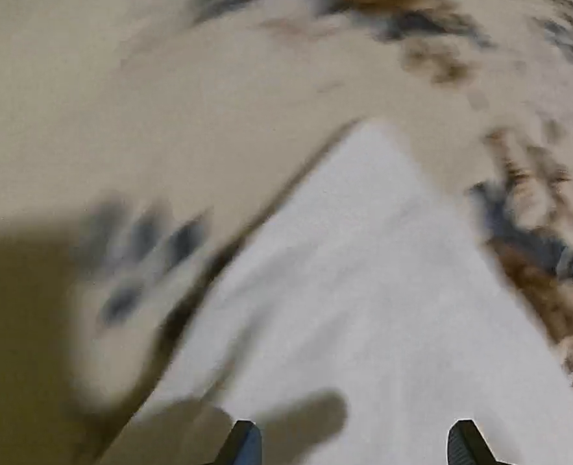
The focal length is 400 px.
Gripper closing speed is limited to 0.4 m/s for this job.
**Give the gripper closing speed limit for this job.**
0.4 m/s

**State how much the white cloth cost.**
Can't tell from the photo.

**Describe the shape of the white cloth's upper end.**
A rounded, pointed corner.

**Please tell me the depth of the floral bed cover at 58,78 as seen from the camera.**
Seen from the camera, the floral bed cover at 58,78 lies at a depth of 16.2cm.

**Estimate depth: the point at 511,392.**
The point at 511,392 has a depth from the camera of 19.7cm.

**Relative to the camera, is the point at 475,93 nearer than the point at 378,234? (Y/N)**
N

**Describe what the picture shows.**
A blurry close-up shows a white cloth lying on a beige fabric patterned in brown and dark blue, with two dark gripper tips at the bottom edge.

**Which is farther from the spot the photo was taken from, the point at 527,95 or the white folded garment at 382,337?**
Out of the point at 527,95 and the white folded garment at 382,337, the one further from the camera is the point at 527,95.

